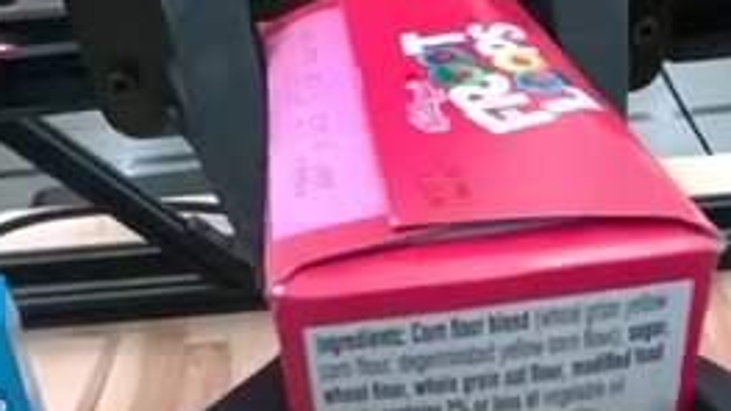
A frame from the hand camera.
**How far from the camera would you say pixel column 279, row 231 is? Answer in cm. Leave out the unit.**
8.9

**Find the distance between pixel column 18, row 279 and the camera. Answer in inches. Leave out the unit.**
25.0

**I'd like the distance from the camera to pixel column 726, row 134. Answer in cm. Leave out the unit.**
279.4

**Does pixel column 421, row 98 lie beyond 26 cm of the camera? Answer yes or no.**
No

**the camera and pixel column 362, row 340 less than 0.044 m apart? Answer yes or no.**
No

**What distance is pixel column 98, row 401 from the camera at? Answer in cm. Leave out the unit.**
52.5

